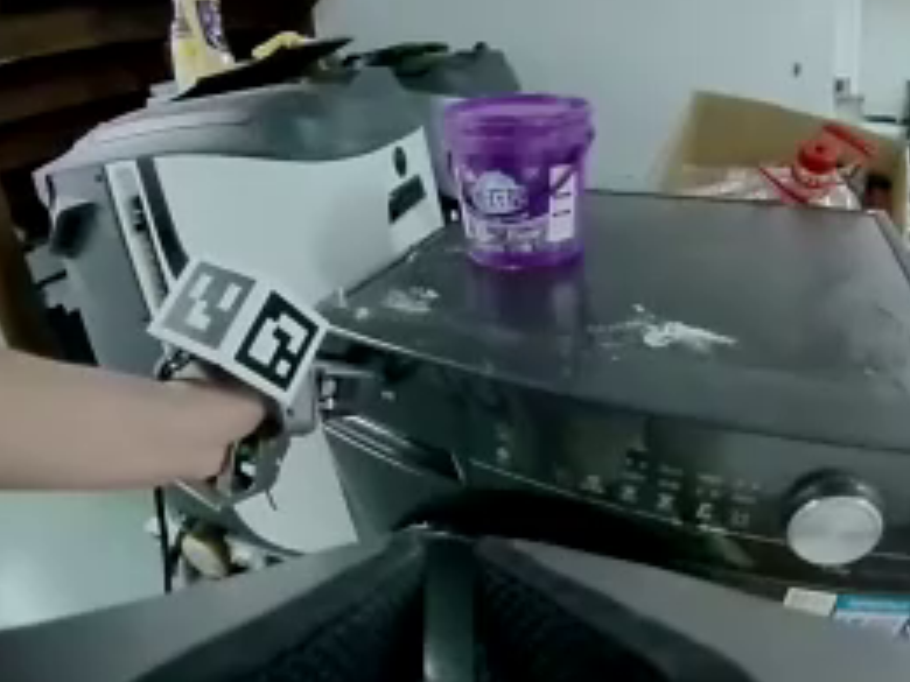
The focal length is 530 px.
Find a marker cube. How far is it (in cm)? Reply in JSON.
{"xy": [236, 334], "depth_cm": 30.5}
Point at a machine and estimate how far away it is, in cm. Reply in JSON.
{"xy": [687, 354], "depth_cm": 40.7}
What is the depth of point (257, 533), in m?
1.048
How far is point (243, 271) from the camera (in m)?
0.323
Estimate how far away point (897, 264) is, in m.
0.506
